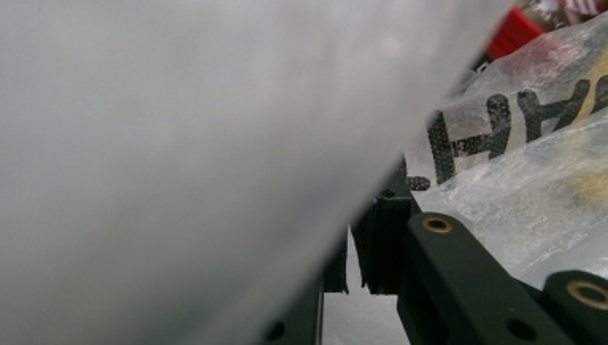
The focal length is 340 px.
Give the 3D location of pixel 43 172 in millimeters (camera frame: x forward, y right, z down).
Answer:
(108, -81, 0)

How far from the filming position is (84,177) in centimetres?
11.2

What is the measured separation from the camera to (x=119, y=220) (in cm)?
11.1

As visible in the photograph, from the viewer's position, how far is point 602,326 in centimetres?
4.8

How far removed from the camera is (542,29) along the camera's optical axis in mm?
105

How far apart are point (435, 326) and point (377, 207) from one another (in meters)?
0.03

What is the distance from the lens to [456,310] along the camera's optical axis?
4.8cm

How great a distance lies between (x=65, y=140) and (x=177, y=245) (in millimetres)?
52

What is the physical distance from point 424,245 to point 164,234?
0.286 ft

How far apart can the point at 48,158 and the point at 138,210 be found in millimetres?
32

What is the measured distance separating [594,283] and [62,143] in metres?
0.14

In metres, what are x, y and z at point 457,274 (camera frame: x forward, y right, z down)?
(0.054, 0.024, 0.016)

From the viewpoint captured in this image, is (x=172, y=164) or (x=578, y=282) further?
(x=172, y=164)

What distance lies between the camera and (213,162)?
0.13 metres

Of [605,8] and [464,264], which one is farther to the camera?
[605,8]

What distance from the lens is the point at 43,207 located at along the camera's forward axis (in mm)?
102

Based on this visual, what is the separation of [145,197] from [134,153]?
18 mm

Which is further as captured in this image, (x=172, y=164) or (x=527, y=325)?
(x=172, y=164)

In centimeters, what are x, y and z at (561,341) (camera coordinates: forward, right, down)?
(4.5, 3.4, 2.2)

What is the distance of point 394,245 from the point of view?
0.07 meters

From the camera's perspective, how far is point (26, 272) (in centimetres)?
9.6

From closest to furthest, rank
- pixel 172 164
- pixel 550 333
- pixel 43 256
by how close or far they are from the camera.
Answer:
1. pixel 550 333
2. pixel 43 256
3. pixel 172 164

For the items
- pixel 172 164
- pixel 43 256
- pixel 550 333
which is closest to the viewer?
pixel 550 333
